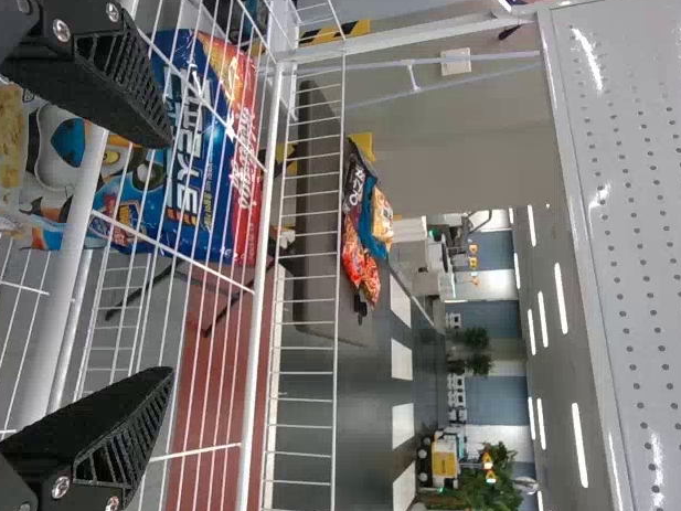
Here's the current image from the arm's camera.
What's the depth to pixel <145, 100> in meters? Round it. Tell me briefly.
It's 0.14 m away.
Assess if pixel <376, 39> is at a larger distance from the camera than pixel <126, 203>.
yes
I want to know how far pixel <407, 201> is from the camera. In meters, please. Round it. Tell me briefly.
It's 2.25 m away.
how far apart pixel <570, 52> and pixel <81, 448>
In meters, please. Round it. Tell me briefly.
Looks like 0.57 m.
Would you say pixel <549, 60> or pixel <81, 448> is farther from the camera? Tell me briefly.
That would be pixel <549, 60>.
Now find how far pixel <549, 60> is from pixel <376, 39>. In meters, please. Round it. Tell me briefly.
Roughly 0.22 m in a straight line.
